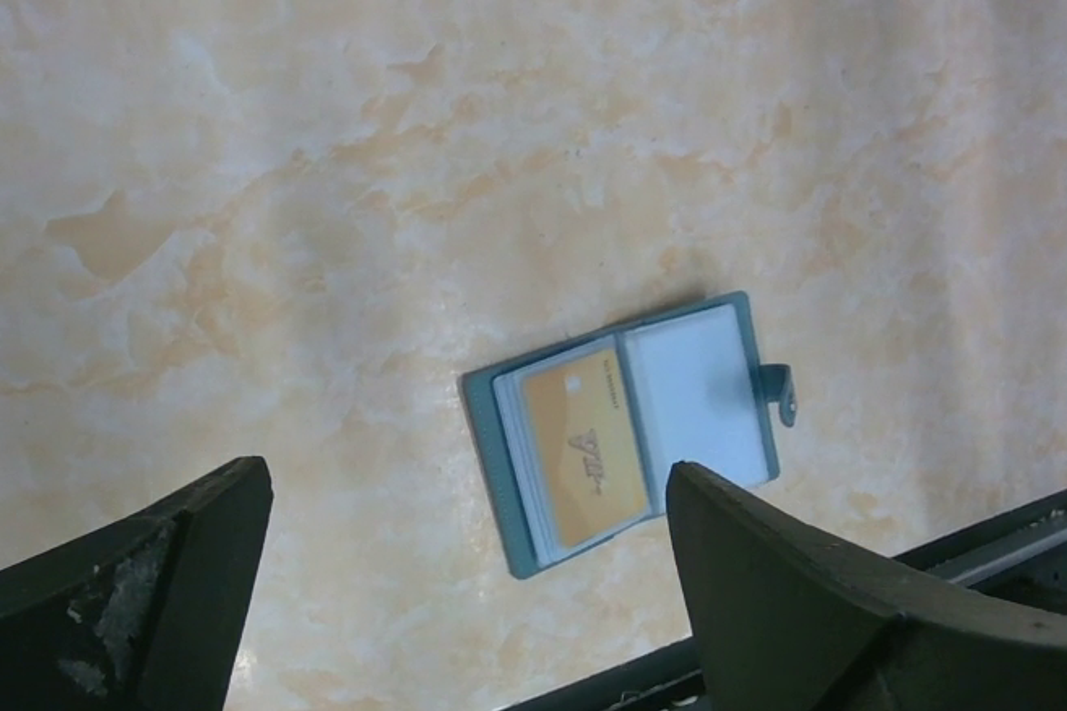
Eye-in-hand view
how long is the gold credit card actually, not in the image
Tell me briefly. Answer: close to 86 mm
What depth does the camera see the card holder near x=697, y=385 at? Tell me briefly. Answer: I'd say 353 mm.
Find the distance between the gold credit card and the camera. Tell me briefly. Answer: Roughly 333 mm from the viewpoint.
